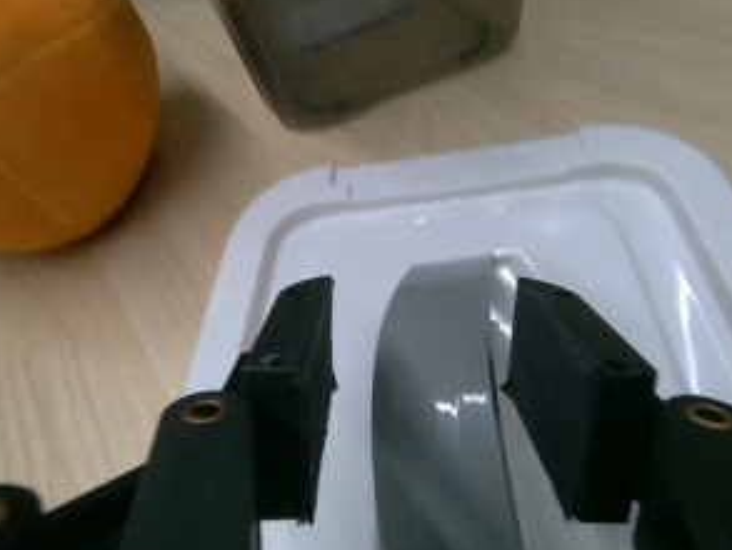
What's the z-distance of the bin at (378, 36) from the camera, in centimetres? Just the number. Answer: 23
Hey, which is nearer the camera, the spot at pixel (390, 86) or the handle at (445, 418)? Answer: handle at (445, 418)
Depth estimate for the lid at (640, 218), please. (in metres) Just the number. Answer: 0.18
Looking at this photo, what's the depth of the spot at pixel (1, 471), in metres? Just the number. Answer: 0.17
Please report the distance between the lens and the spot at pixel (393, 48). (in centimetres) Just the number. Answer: 23
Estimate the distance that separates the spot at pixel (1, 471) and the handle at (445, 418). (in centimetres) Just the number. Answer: 16
